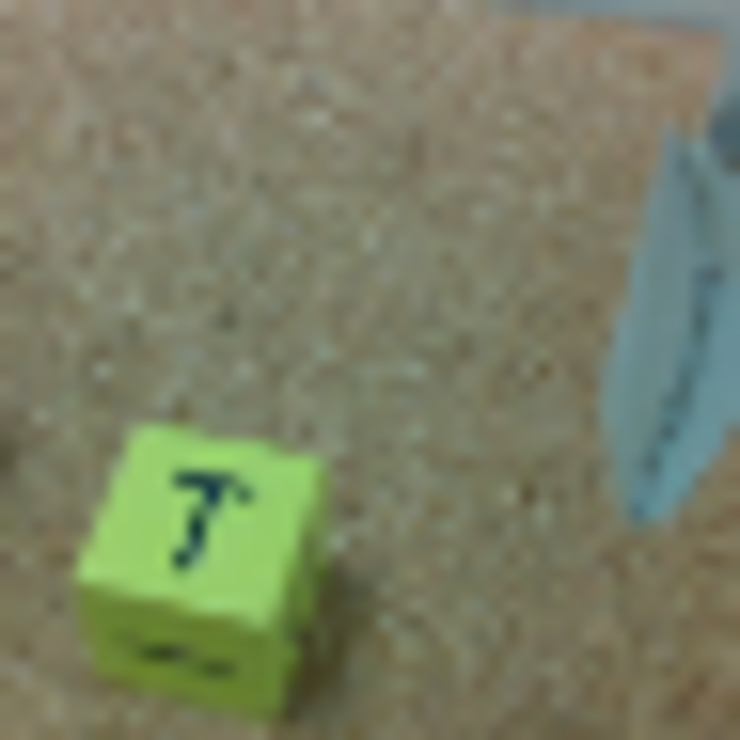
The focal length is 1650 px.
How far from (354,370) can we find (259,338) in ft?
0.069

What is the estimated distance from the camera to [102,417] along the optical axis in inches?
12.88

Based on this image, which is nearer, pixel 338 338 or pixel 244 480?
pixel 244 480

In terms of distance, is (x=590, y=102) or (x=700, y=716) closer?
(x=700, y=716)

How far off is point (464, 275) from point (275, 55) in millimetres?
81

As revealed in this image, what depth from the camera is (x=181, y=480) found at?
27.6 centimetres

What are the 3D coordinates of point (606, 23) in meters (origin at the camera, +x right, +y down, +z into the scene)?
(0.057, -0.083, 0.406)

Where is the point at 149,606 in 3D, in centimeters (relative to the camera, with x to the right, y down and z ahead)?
(-3.6, 3.8, 26.5)

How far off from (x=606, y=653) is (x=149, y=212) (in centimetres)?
14.0

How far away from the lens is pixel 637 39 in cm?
40.2

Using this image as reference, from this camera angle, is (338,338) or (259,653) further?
(338,338)

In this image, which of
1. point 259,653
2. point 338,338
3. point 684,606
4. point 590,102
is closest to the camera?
point 259,653

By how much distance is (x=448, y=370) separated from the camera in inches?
13.30

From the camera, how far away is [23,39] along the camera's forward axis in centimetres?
39.6

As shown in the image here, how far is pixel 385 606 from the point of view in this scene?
0.303m

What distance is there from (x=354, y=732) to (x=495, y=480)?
61mm

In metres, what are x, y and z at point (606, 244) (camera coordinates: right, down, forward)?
(0.051, -0.027, 0.361)

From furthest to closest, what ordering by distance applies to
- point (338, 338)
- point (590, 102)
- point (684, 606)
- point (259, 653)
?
point (590, 102)
point (338, 338)
point (684, 606)
point (259, 653)

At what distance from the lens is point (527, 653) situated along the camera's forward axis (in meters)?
0.297

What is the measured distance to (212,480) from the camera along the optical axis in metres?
0.276

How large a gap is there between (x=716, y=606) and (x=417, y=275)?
0.096 meters

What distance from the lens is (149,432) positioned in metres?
0.282

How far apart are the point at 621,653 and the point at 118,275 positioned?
13.3cm
